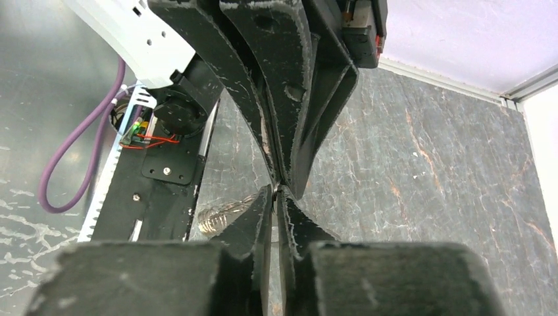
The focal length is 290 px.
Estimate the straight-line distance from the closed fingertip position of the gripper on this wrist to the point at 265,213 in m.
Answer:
0.044

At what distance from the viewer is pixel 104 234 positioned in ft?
1.184

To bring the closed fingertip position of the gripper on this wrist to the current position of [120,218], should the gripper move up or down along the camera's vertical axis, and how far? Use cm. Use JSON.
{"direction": "down", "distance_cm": 6.1}

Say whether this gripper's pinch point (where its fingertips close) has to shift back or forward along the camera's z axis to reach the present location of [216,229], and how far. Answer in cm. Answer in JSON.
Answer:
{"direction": "forward", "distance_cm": 24.4}

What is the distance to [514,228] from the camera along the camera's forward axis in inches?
21.79

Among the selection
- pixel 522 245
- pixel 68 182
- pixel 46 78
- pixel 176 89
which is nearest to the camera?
pixel 176 89

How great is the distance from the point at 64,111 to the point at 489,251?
74.1 cm

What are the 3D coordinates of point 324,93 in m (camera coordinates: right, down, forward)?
(0.023, -0.032, 0.140)

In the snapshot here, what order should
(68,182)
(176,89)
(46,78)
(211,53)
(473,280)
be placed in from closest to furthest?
(473,280)
(211,53)
(176,89)
(68,182)
(46,78)

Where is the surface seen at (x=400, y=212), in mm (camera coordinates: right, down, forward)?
(214, 94, 495)

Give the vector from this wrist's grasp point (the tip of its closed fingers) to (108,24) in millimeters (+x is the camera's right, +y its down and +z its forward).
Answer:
(-150, -138, 105)

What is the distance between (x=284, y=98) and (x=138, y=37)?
0.221m

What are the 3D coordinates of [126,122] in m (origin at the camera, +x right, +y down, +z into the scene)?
(-0.224, -0.054, 0.419)

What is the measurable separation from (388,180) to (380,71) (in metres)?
0.239

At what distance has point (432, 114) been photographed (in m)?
0.595

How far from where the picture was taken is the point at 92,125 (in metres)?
0.402

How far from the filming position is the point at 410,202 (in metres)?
0.508

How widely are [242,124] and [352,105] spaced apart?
0.722 feet

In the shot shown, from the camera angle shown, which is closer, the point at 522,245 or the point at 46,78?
the point at 46,78

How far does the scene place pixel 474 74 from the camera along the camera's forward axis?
68.9 centimetres

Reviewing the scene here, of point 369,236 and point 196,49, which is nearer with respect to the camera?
point 196,49

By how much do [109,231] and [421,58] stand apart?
709 mm

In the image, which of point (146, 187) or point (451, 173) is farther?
point (451, 173)

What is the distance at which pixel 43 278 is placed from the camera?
0.331 meters

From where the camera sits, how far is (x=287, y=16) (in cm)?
7.2

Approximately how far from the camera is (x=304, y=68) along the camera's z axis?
9.3cm

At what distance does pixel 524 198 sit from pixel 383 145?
33.7cm
